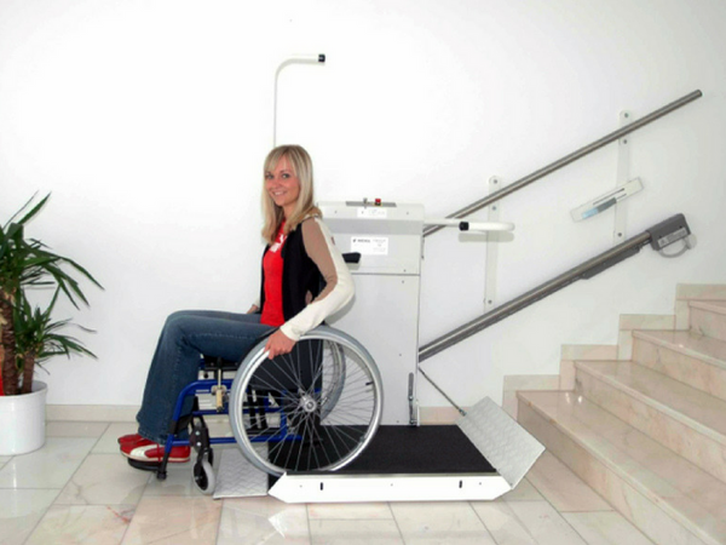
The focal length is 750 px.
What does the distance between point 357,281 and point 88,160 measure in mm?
1219

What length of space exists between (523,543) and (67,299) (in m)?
2.02

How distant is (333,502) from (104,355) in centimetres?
127

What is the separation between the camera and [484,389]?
3.29m

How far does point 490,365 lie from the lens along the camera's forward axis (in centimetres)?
329

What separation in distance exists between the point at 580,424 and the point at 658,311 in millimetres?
812

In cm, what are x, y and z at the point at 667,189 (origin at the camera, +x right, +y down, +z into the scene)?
(133, -36, 328)

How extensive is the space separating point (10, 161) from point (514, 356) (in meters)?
2.24

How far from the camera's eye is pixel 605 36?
319 centimetres

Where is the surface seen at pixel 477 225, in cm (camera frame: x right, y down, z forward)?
(41, -17, 271)

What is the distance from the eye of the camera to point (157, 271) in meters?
3.09

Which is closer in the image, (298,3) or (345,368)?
(345,368)

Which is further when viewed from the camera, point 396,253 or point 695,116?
point 695,116

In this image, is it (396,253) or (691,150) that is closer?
(396,253)

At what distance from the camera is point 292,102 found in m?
3.06

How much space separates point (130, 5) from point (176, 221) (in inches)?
34.0

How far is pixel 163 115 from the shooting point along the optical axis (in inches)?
119

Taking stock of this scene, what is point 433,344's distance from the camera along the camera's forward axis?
3.16 metres

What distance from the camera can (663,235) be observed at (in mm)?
3221

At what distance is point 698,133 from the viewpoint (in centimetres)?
327

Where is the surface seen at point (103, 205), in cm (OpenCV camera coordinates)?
(-105, -27, 304)
